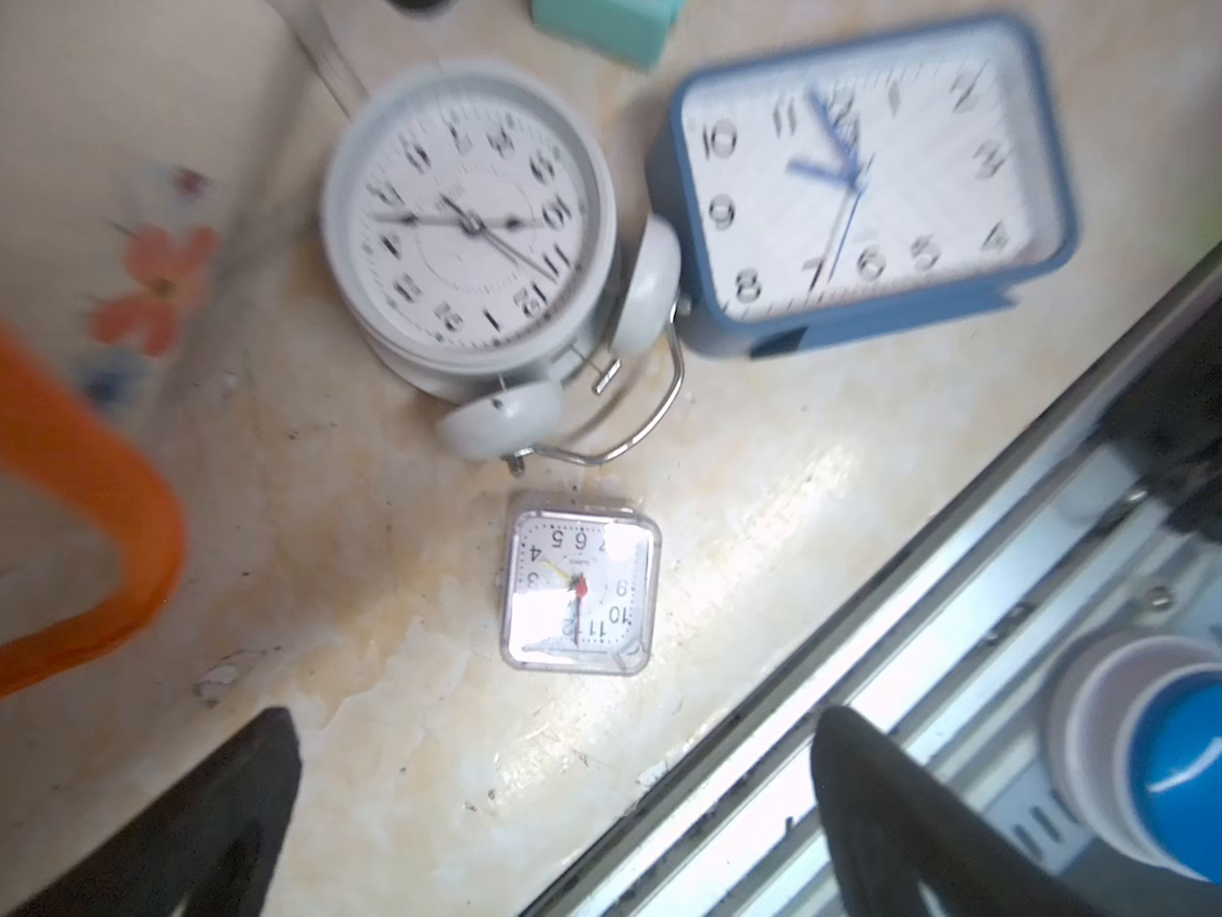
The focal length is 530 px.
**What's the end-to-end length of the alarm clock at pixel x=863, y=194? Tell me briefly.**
Estimated 15.4 centimetres.

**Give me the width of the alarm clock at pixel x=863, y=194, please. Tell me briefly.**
The alarm clock at pixel x=863, y=194: about 10.8 centimetres.

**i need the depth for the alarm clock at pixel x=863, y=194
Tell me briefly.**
Estimated at 20.7 centimetres.

